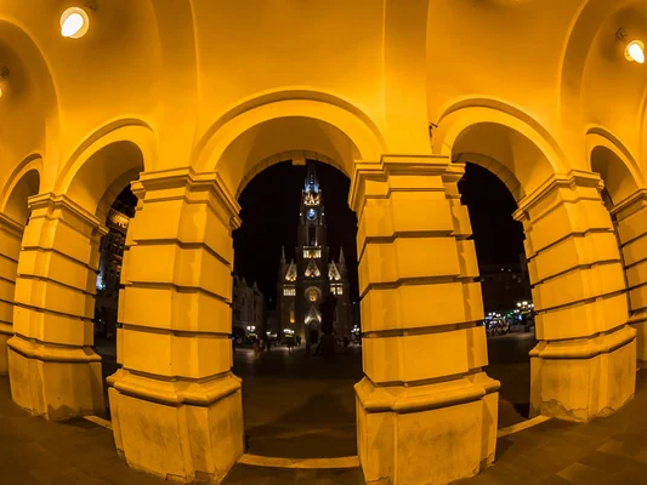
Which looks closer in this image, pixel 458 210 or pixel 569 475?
pixel 569 475

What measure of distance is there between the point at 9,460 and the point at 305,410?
5.07 metres

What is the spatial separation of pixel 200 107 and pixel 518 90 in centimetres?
567

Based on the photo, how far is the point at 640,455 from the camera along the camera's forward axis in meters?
3.98

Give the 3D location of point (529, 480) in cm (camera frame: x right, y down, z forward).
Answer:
(237, 273, 395)

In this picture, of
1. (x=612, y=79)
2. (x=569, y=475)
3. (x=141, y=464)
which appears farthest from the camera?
(x=612, y=79)

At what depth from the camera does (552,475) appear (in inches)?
155

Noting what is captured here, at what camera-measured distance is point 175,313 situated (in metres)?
4.78

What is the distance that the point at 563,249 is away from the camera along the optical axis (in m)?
6.04

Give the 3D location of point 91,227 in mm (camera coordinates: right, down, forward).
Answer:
(-4982, -327, 7567)

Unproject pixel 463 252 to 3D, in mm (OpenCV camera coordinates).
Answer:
(2127, 156, 5259)

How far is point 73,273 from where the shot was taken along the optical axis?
7143 mm

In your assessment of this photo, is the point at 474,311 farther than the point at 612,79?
No

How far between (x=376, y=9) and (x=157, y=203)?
4353 mm

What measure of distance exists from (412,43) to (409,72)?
40 cm

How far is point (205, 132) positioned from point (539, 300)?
680cm

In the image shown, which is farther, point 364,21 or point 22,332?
point 22,332

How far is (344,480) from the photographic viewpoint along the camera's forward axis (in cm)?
428

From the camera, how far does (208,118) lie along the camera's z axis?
5.56 meters

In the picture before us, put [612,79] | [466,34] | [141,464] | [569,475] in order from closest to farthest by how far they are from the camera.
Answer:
[569,475]
[141,464]
[466,34]
[612,79]

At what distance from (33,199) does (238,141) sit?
177 inches

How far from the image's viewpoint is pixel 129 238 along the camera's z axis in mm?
5571

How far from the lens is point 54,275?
671 centimetres
